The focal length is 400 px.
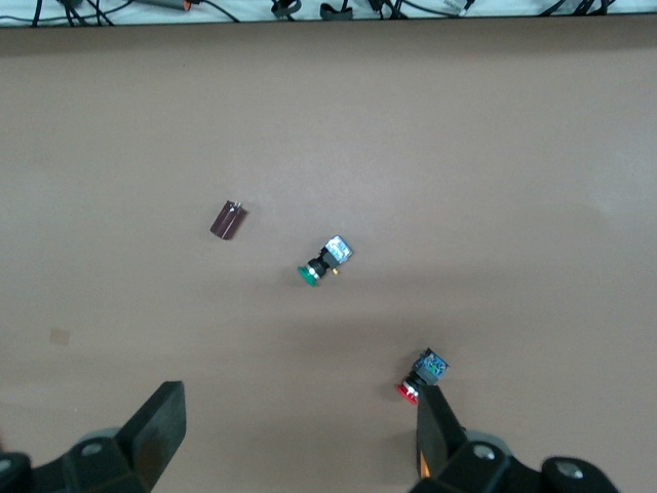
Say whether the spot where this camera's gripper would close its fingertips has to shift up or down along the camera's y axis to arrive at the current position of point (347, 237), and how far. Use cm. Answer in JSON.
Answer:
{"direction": "up", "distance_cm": 7.5}

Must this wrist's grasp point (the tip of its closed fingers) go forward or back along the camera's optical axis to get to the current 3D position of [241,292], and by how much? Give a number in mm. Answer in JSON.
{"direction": "forward", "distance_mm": 430}

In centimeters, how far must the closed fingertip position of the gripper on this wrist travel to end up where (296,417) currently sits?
48.7

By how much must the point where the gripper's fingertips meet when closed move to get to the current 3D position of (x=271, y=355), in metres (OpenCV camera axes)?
(-0.079, 0.103, 0.436)

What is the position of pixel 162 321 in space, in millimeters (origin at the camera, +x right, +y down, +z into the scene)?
(-254, 112, 597)

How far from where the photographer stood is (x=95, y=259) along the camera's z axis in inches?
23.31

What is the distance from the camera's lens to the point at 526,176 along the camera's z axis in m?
0.580

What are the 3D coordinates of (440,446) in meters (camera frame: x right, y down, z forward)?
(0.033, 0.059, 0.118)

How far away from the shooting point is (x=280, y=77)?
0.575 m

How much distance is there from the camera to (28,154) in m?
0.584

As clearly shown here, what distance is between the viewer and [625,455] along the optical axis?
1.986 ft

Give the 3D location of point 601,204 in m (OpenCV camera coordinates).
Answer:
(0.399, -0.064, 0.582)

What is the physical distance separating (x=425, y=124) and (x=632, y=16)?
33.2 centimetres

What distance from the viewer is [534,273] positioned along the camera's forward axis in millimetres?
589

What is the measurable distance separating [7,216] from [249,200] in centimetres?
36.6

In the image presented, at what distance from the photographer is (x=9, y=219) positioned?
23.22 inches

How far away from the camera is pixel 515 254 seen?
587 millimetres

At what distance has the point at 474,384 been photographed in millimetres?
601

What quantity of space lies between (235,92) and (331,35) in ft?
0.529

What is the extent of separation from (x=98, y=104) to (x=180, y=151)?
0.458ft

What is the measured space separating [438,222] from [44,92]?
2.002 ft

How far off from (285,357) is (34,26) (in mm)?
607
